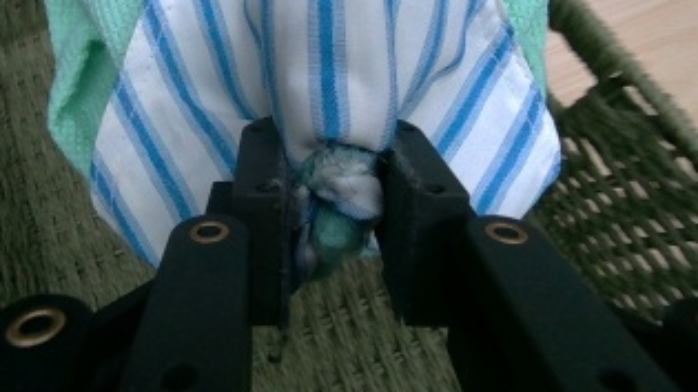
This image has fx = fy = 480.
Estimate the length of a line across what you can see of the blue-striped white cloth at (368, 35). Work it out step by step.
True size ≈ 8.4 cm
Opposite edges: (123, 67), (506, 18)
Size in the image = sqrt((506 - 123)^2 + (67 - 18)^2) = 386 px
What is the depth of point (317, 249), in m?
0.091
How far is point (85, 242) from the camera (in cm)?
25.9
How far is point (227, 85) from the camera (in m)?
0.107
